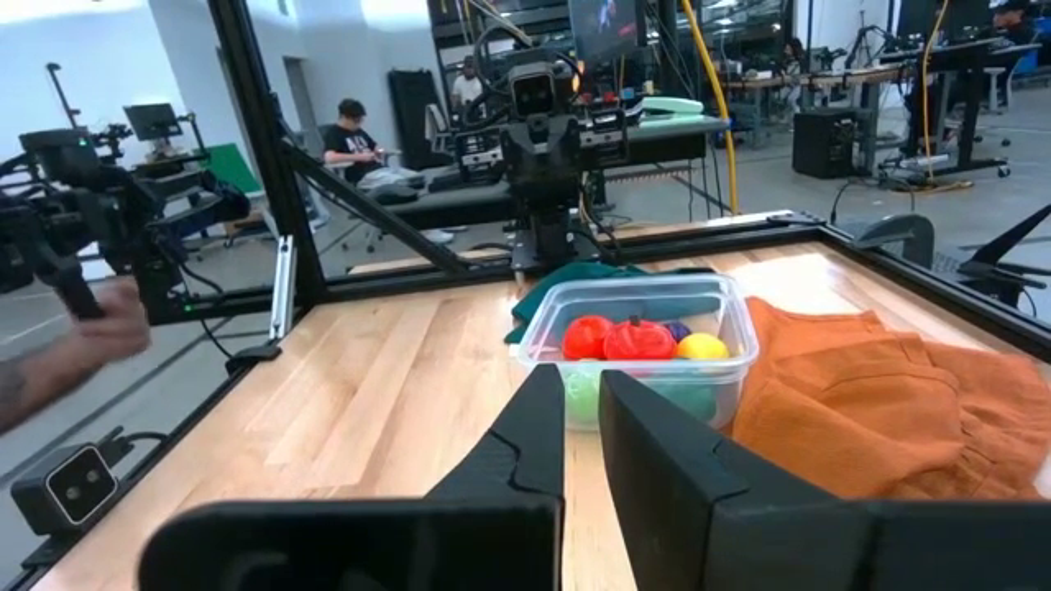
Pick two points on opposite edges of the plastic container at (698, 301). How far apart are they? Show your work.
Physical span ≈ 16.5 cm
Edges: (518, 353), (757, 350)
Span in pixels = √((757 − 518)² + (353 − 350)²) = 239 px
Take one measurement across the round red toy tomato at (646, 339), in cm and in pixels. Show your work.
Physical span ≈ 5.3 cm
Edges: (606, 339), (674, 339)
Span in pixels = 674 − 606 = 68 px
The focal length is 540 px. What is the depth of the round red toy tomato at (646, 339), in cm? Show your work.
Depth = focal length × physical span / span in pixels = 540 × 5.3 / 68 = 42.1 cm
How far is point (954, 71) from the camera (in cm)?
367.5
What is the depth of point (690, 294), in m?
0.496
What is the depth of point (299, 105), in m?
4.628
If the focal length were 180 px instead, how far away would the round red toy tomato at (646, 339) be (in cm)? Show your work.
Depth = focal length × physical span / span in pixels = 180 × 5.3 / 68 = 14.0 cm
